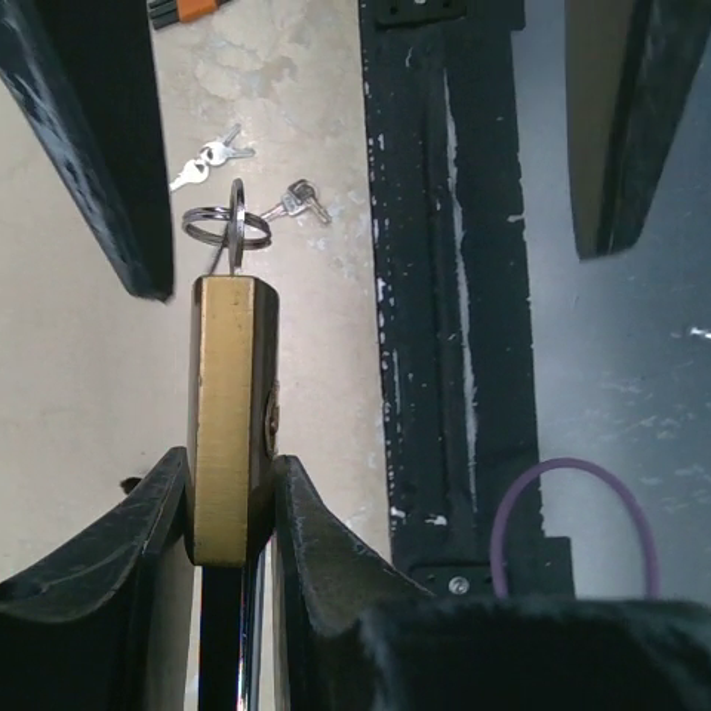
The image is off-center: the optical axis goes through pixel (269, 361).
Suppose the camera sits at the origin with axes x right, y down, z forward. Where, in centimeters, is the small key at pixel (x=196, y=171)?
-5.8, -15.2, 51.0
x, y, z in centimeters of the brass padlock relative to the camera (x right, y down, z forward)?
-0.5, -0.9, 9.9
